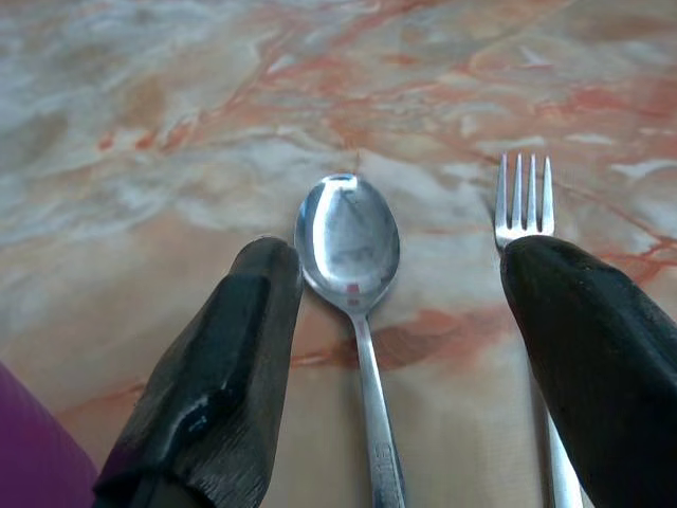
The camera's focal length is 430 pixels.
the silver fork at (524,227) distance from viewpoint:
0.173 meters
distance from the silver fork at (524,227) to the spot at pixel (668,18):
0.265 meters
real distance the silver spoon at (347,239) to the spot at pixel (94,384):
0.098 meters
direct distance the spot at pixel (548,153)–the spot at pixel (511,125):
0.029 meters
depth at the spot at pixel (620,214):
0.175 meters
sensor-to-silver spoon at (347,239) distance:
0.158 meters
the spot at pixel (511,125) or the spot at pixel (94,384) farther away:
the spot at pixel (511,125)
